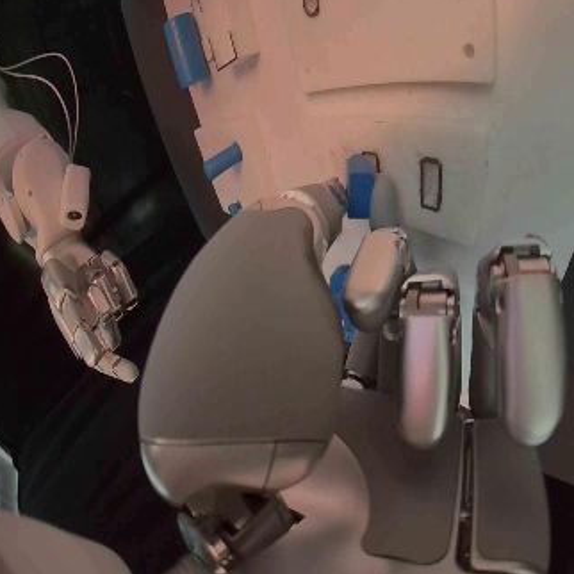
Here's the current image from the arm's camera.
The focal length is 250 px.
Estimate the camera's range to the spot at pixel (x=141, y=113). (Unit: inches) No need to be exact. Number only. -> 28
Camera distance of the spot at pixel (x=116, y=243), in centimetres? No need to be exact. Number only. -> 90
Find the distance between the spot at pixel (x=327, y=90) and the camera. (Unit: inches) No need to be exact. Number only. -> 5
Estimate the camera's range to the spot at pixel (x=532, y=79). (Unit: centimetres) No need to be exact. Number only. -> 4
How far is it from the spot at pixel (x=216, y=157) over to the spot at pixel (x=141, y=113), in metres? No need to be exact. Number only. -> 0.79
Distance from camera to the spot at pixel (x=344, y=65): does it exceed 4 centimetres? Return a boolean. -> True
